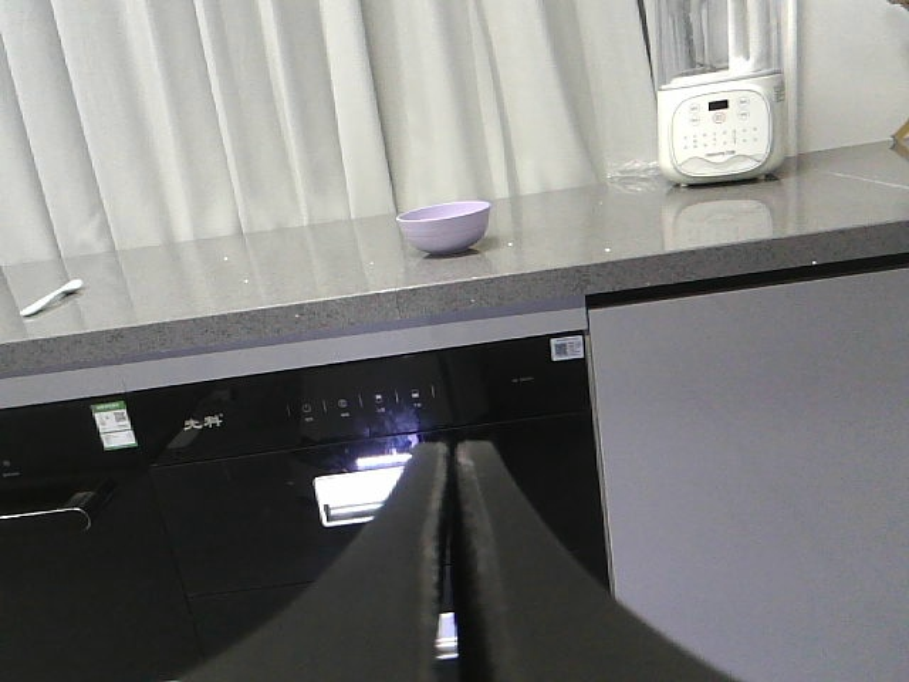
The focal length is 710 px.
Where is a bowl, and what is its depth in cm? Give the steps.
Position in the image: (443, 228)
Opposite edges: (403, 235), (487, 222)
Span in the image = √((487 − 403)² + (235 − 222)²) = 85 px
Physical span ≈ 11.6 cm
Distance = focal length × physical span ÷ span in the image = 710 × 11.6 ÷ 85 = 96.9 cm
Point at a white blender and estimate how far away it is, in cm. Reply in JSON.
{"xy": [717, 71], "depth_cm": 119.7}
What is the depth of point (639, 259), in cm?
82.4
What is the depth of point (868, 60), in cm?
134.3
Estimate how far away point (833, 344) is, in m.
0.864
